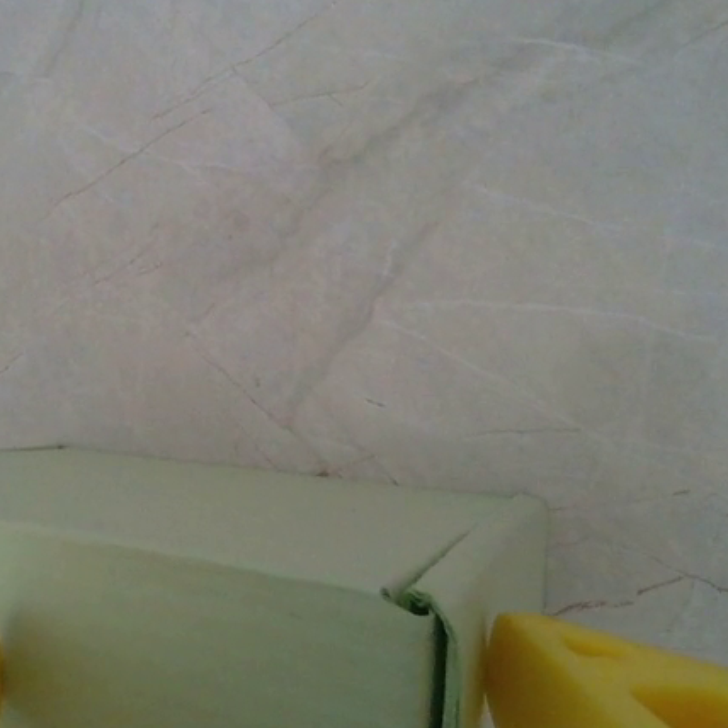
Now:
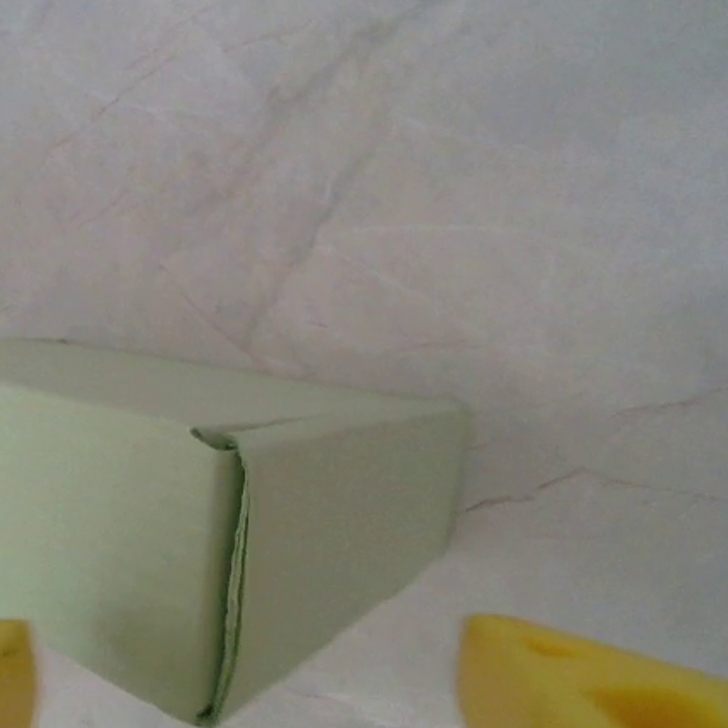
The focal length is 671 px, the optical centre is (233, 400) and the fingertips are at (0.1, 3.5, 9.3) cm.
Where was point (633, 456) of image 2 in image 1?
out of view
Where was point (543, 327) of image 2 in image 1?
[641, 416]
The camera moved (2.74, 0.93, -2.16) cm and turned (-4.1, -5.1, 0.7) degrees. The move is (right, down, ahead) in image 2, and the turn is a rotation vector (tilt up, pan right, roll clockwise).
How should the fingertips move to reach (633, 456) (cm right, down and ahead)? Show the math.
Same point in image 1: out of view, so can't triangulate
Estimated depth ~ 14.7 cm
Right of the camera = (x - centre x) * depth / focal length = (633 - 233) * 14.7 / 671 = 8.8 cm
Down from the camera = (y - centre y) * depth / focal length = (456 - 400) * 14.7 / 671 = 1.2 cm
Offset = (right, down, depth) - fingertips = (8.8, 1.2, 14.7) - (0.1, 3.5, 9.3) = (8.7, -2.3, 5.4) cm
Between the fingers? no
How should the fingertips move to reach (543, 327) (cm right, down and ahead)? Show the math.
Same point in image 1: (641, 416)
Lens distortion: small
Corrected for the turn = (641, 416) rotated by (4.1, 5.1, -0.7) degrees = (728, 362)
Parallax in x = 728 - 543 = 185 px
Pixels from centre = 728 - 233 = 495 px
Depth = (focal length * move right - pixels from centre * move ahead) / parallax = (671 * 2.74 - 495 * (-2.16)) / 185 = (1838.54 - (-1069.2)) / 185 = 2907.74 / 185 = 15.7 cm
Right of the camera = (x - centre x) * depth / focal length = (543 - 233) * 15.7 / 671 = 7.3 cm
Down from the camera = (y - centre y) * depth / focal length = (327 - 400) * 15.7 / 671 = -1.7 cm
Offset = (right, down, depth) - fingertips = (7.3, -1.7, 15.7) - (0.1, 3.5, 9.3) = (7.2, -5.2, 6.4) cm
Between the fingers? no
